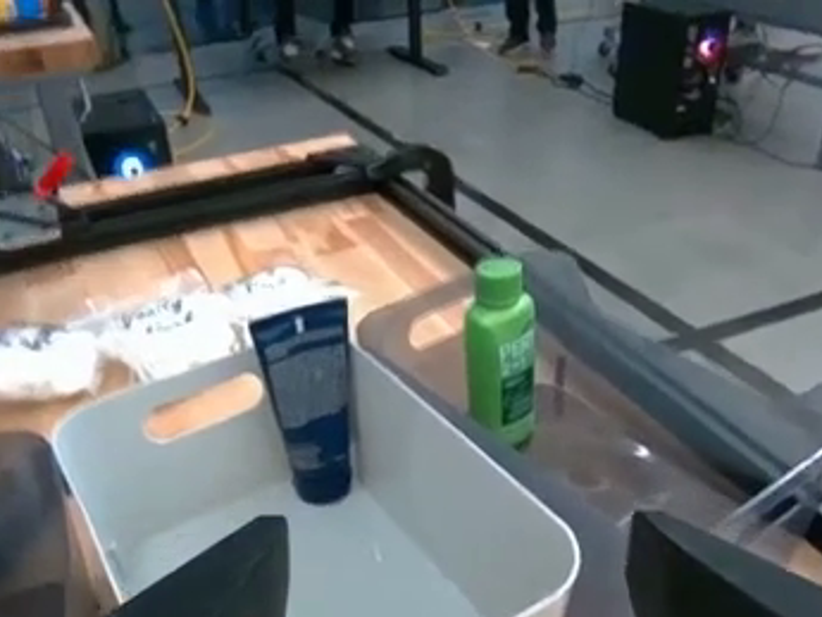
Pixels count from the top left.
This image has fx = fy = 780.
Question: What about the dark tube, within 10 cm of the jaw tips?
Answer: no

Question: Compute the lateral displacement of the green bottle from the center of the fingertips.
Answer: Around 3.8 cm to the right.

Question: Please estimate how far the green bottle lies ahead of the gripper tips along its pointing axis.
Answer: Something like 27.3 cm.

